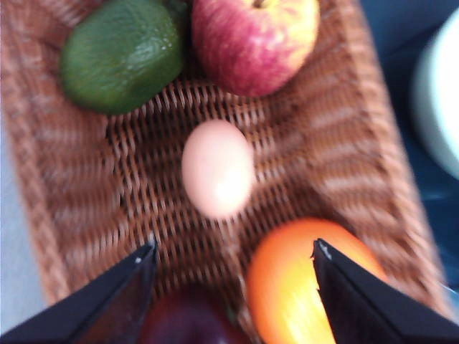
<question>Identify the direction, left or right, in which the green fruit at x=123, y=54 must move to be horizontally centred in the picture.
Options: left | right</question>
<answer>right</answer>
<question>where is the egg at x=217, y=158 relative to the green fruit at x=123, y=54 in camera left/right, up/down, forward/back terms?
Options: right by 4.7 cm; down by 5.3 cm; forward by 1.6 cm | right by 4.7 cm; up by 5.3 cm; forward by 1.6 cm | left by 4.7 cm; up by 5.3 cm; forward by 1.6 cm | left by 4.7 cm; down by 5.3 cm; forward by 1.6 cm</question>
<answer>right by 4.7 cm; down by 5.3 cm; forward by 1.6 cm</answer>
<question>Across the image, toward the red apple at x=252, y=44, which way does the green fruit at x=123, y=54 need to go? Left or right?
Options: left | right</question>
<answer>right</answer>
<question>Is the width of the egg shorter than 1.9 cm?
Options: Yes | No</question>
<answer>No</answer>
